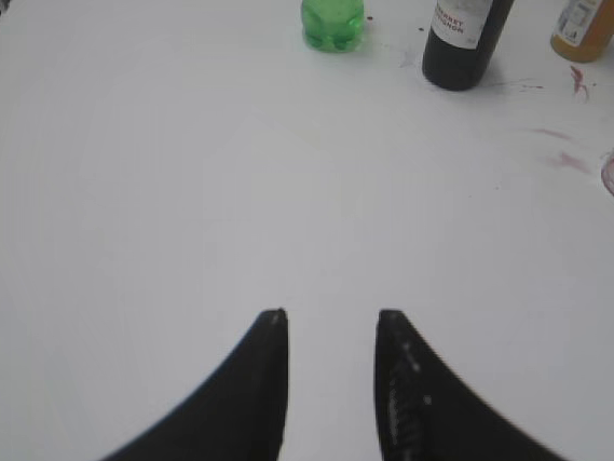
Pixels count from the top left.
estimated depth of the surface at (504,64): 514 millimeters
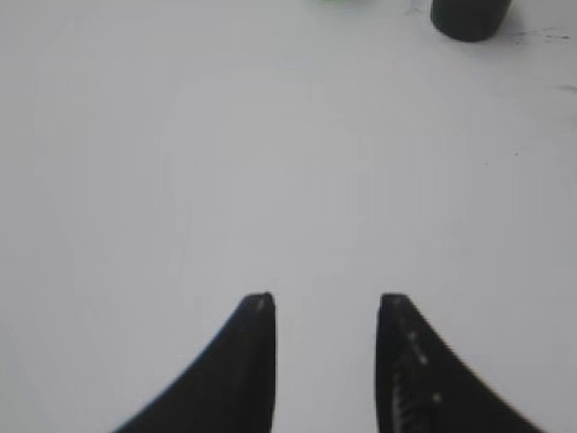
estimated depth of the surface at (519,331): 330 millimeters
